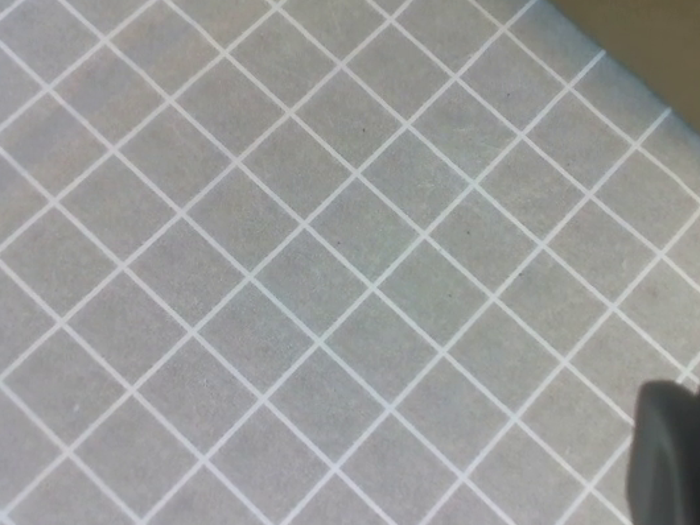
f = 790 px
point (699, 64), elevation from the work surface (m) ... 0.045
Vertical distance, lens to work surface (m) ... 0.390
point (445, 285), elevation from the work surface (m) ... 0.000
